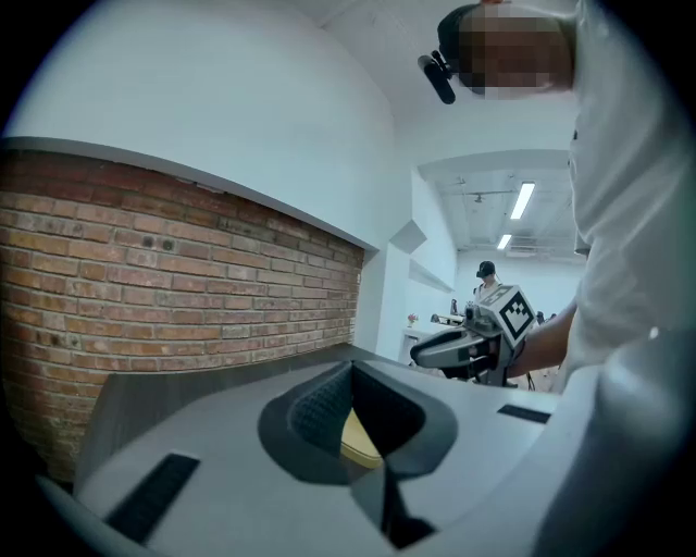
The camera's distance to the spot at [460, 235] comes out to 4179 mm.
Of the spot at [374, 236] and the spot at [320, 161], nearest the camera position is the spot at [320, 161].
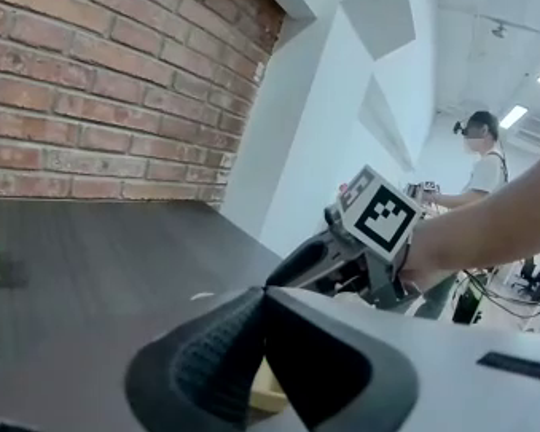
The camera's distance to the spot at [325, 26] comes out to 562 mm.
Of the spot at [276, 195] and the spot at [405, 90], nearest the camera position is the spot at [276, 195].
